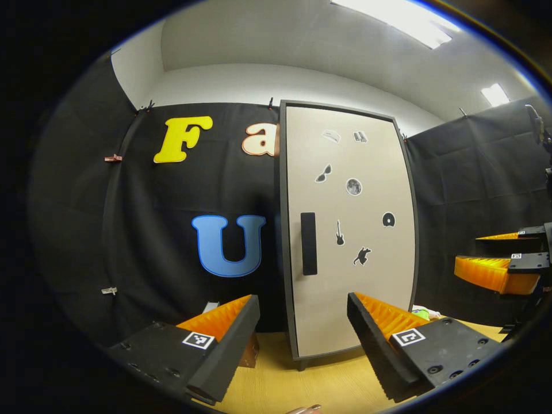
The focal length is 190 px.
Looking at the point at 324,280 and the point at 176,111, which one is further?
the point at 176,111

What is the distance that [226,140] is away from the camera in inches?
33.11

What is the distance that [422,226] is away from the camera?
97.0 cm

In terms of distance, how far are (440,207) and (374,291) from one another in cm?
98.6

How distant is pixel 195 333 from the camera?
0.070 metres

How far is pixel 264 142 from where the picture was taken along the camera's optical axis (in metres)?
0.893

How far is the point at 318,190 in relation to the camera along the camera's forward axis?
402mm

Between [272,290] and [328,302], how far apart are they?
491 millimetres

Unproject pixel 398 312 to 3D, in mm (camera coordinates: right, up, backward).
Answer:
(80, -82, -84)

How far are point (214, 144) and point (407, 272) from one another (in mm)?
963

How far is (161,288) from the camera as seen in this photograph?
2.142 feet

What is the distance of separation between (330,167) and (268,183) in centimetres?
48.4

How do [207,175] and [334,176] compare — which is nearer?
[334,176]

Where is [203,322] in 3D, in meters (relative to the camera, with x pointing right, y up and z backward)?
(-0.051, -0.085, -0.092)

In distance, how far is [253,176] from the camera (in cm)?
85.4

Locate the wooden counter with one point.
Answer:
(301, 385)

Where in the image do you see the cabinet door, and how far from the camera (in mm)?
(358, 276), 372 mm

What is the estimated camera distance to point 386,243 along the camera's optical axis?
385mm

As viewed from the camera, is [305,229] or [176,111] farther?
[176,111]
